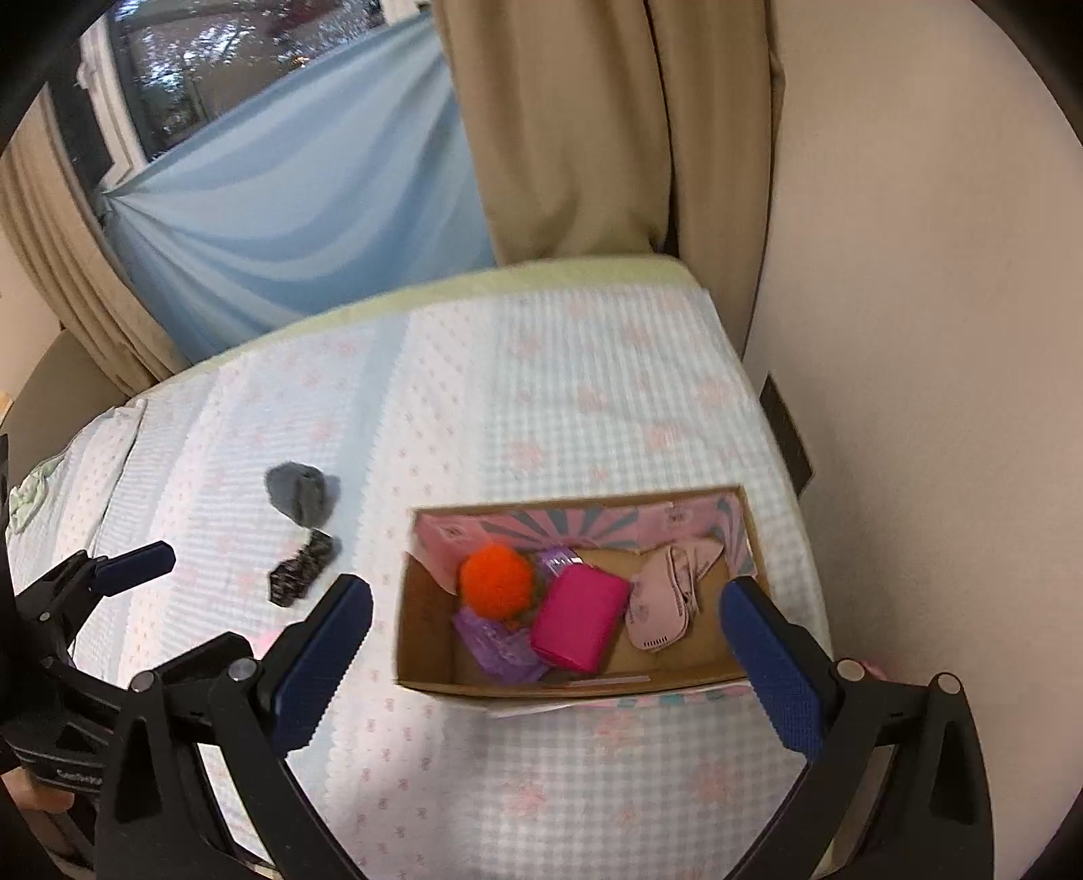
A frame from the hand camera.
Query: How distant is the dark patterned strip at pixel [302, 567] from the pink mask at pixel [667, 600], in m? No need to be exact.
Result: 0.44
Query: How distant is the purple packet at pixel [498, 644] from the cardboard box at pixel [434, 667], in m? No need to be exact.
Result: 0.07
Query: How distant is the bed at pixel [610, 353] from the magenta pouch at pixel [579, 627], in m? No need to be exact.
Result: 0.40
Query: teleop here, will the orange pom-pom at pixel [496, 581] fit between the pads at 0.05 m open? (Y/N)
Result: N
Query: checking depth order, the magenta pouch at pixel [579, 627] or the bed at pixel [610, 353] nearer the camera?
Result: magenta pouch
